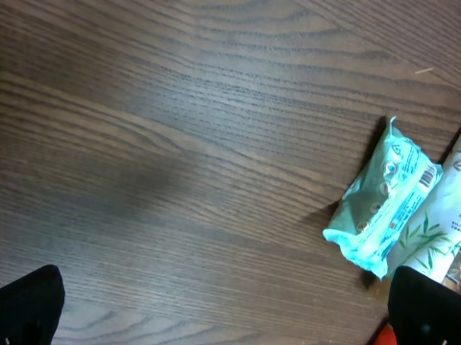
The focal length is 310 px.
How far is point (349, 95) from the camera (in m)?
0.268
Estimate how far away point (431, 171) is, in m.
0.279
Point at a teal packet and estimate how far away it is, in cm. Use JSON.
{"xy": [394, 183], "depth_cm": 26.0}
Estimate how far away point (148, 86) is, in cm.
22.9
